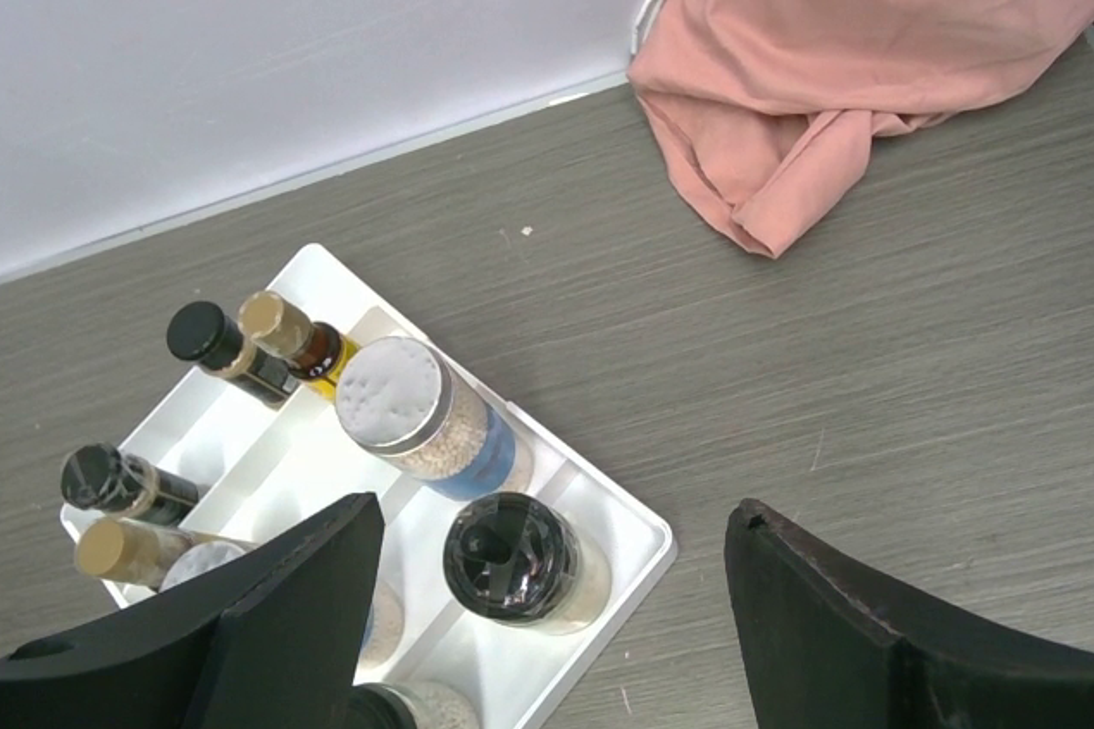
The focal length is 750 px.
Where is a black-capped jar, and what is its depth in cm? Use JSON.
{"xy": [207, 343], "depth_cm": 45.4}
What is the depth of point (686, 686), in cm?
42.3
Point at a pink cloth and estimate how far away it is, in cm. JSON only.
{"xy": [776, 81], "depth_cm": 46.1}
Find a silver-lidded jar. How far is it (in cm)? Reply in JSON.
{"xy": [416, 414], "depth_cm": 34.7}
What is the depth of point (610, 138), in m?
0.556
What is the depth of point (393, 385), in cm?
35.5
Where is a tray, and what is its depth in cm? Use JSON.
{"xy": [278, 461], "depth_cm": 53.4}
